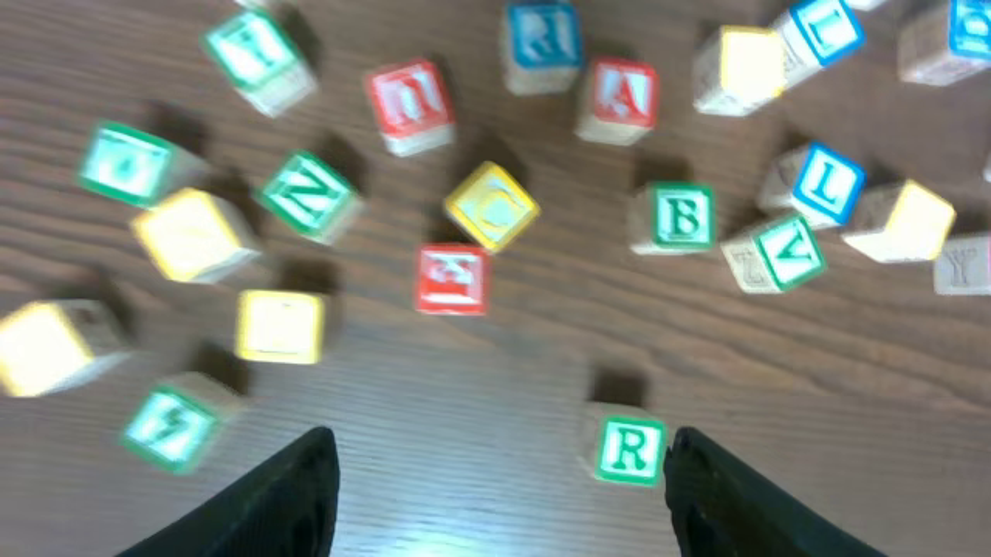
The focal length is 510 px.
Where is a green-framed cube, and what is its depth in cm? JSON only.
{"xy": [312, 195], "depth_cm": 21.7}
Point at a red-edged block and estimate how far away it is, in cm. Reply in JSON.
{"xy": [452, 283], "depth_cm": 22.3}
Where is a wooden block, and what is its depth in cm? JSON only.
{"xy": [493, 209], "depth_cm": 22.7}
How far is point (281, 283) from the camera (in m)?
0.24
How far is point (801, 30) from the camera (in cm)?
24.4
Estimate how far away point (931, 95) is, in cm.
28.5
